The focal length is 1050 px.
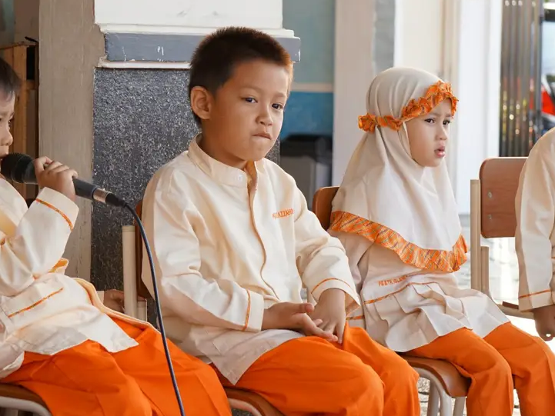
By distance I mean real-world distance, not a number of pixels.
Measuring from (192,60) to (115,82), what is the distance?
0.97 ft

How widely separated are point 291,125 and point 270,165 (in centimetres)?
275

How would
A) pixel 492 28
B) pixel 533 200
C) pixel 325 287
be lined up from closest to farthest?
pixel 325 287, pixel 533 200, pixel 492 28

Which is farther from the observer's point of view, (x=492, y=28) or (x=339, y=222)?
(x=492, y=28)

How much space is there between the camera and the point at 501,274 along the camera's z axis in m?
5.43

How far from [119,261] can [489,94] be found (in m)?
5.79

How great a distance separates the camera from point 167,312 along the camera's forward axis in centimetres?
205

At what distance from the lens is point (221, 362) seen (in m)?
1.95

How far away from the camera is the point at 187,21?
2492 millimetres

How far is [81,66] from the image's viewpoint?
236 centimetres

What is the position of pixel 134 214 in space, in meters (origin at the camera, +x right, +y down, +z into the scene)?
(-0.24, 0.01, 1.73)

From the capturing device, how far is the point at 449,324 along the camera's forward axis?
7.12 ft

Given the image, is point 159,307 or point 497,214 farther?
point 497,214

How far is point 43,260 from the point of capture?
5.81 feet

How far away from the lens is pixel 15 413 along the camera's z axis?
195 cm

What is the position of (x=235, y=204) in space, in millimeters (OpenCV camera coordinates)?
(-82, -8, 2066)

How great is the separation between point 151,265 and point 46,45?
2.58 ft

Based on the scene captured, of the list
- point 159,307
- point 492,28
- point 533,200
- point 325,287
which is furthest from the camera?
point 492,28

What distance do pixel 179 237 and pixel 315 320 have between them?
30 centimetres

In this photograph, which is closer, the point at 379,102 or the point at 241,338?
the point at 241,338

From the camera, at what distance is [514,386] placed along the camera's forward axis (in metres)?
2.22

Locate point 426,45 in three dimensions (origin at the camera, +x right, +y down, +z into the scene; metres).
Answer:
(1.03, -1.12, 7.31)

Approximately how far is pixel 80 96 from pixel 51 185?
60 cm
